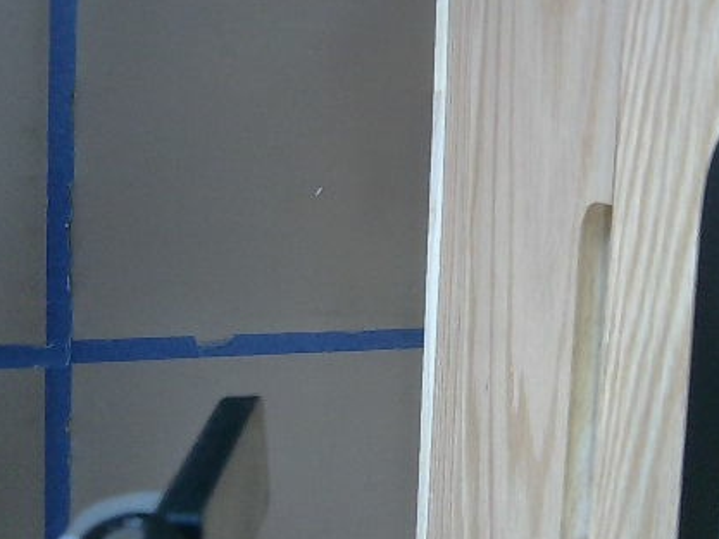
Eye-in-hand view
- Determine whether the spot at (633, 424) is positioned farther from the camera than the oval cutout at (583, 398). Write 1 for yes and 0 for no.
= 0
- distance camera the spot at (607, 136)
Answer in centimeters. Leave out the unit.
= 22.2
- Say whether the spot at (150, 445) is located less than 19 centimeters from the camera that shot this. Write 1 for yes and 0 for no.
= 0
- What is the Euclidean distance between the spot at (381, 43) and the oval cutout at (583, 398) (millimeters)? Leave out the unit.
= 195
